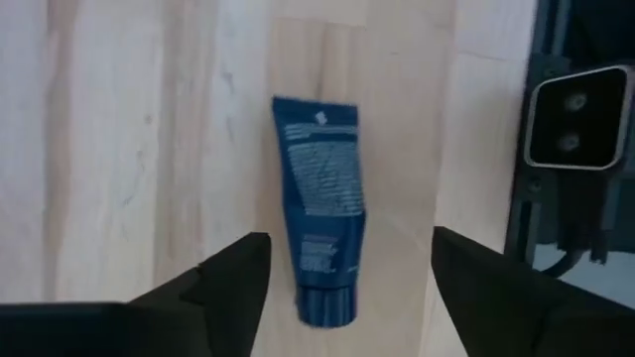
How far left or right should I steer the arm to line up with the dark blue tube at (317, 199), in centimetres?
1.1 cm to the left
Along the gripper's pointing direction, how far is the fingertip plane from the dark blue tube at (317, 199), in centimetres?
3.0 cm
